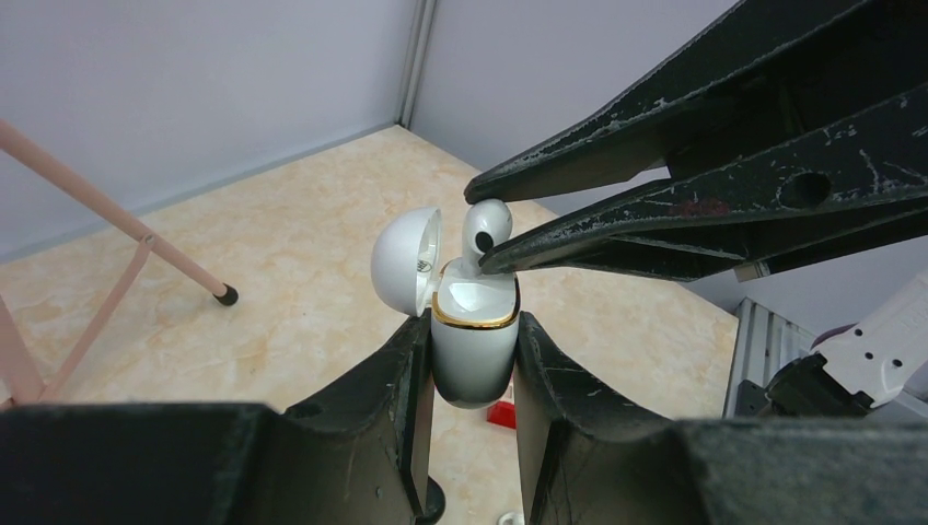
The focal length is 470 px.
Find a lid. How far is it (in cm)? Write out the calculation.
Location: (404, 257)
Endpoints: (402, 311), (408, 212)
Apparent size = sqrt((408 - 402)**2 + (311 - 212)**2) = 99 px
Physical size ~ 2.7 cm
Depth = focal length * physical size / apparent size = 470 * 2.7 / 99 = 12.8 cm
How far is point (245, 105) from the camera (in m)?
0.66
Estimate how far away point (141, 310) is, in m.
0.47
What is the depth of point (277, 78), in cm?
67.8
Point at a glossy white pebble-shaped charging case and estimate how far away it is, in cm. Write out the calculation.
Location: (472, 301)
Endpoints: (402, 214), (507, 383)
Apparent size = sqrt((507 - 402)**2 + (383 - 214)**2) = 199 px
Physical size ~ 5.2 cm
Depth = focal length * physical size / apparent size = 470 * 5.2 / 199 = 12.3 cm
